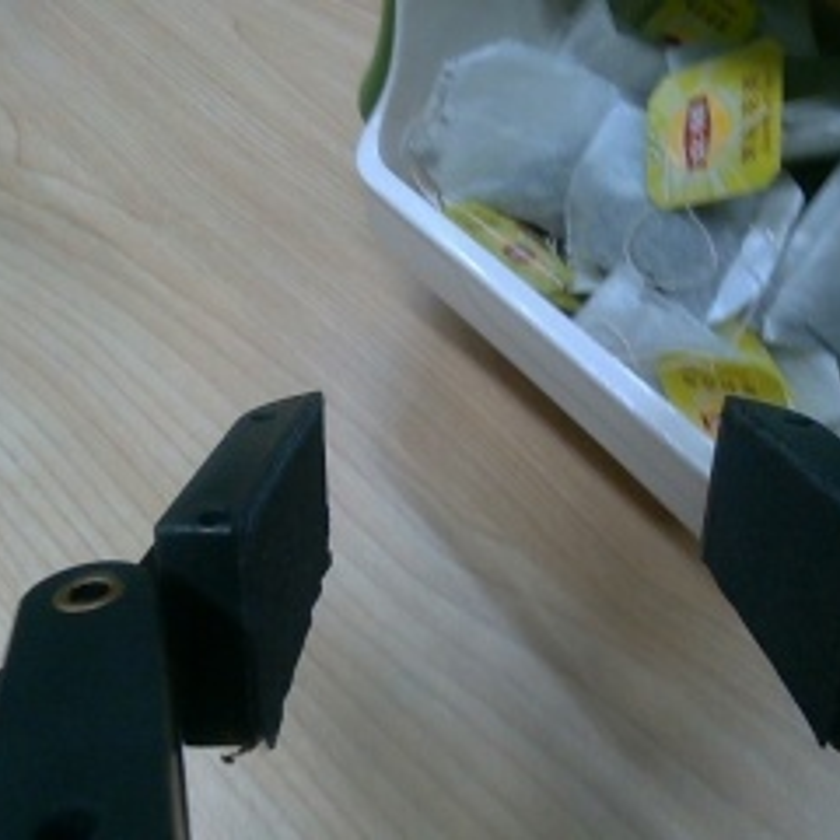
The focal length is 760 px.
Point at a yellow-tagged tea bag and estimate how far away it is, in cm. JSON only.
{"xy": [715, 103], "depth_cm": 15.3}
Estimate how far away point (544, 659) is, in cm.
16.9
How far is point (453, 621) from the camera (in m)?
0.175
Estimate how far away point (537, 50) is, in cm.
18.1
